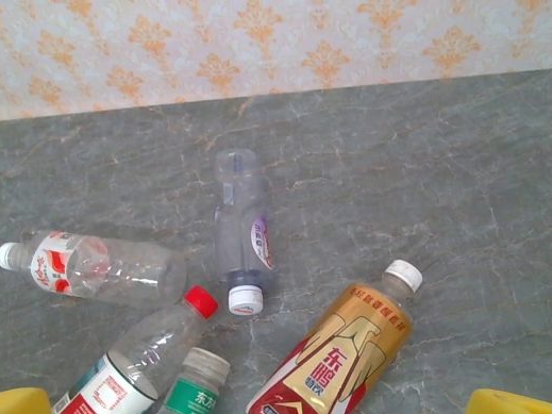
Q: To get the gold label near [362, 332] farther from the gripper, should someone slide it left or right in the camera image?
A: right
Q: Suppose a robot must pull the green label near [191, 401], not push it, so it lines up with the image centre. Which side of the green label near [191, 401] should the gripper hold, left or right?
A: right
Q: With the gripper at the image centre, which of its sides is less likely to bump the gold label near [362, 332], right or left?
A: left
Q: Counting pixel columns from the left edge, does the green label near [191, 401] come after the middle column?
A: no
